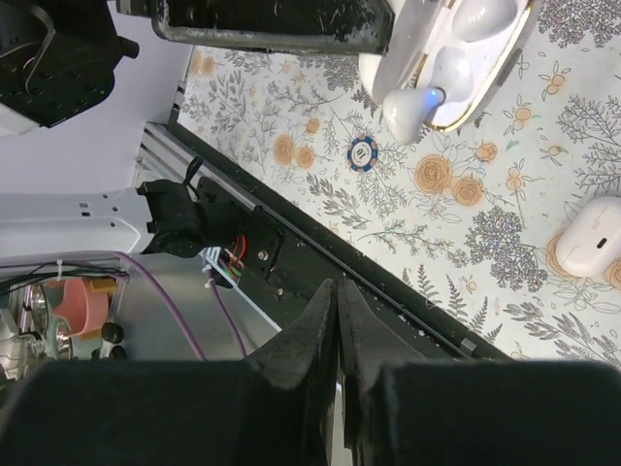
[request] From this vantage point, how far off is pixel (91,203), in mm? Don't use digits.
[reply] Four hundred fifty-five millimetres
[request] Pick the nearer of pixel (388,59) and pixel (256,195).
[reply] Pixel (388,59)
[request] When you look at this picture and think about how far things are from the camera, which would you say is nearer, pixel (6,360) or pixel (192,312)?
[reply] Pixel (192,312)
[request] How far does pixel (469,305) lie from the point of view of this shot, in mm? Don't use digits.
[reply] Three hundred ninety-three millimetres
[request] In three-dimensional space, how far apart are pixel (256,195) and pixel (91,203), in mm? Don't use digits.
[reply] Two hundred ten millimetres
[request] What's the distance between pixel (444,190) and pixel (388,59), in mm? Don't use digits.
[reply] Three hundred three millimetres
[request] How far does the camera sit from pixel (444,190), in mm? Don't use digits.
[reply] Four hundred seven millimetres
